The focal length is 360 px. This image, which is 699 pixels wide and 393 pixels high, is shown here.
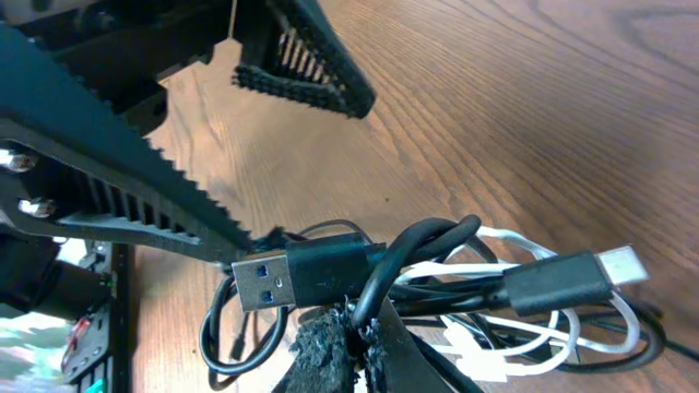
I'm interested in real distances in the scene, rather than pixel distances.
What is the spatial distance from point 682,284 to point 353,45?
470mm

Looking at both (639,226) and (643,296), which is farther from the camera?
(639,226)

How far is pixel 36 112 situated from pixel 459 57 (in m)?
0.415

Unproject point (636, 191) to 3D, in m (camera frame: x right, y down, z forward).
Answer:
(0.207, -0.002, 0.251)

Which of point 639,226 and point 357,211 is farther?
point 357,211

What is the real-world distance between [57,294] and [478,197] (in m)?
0.473

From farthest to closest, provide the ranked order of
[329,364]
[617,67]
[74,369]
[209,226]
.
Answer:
[74,369] → [617,67] → [209,226] → [329,364]

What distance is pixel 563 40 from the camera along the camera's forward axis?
35.3 centimetres

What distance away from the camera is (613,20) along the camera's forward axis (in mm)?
338

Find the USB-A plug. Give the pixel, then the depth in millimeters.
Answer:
(286, 276), 95 millimeters

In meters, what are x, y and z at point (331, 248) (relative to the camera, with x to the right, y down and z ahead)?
(-0.004, 0.015, 0.097)

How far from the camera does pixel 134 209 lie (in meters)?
0.108

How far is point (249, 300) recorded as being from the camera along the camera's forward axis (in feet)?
0.320

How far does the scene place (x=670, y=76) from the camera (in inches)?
11.14

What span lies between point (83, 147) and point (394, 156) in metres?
0.319

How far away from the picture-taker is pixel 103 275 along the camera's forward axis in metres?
0.466

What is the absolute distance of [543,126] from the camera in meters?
0.313

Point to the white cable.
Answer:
(570,336)

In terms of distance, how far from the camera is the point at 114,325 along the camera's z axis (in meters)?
0.421
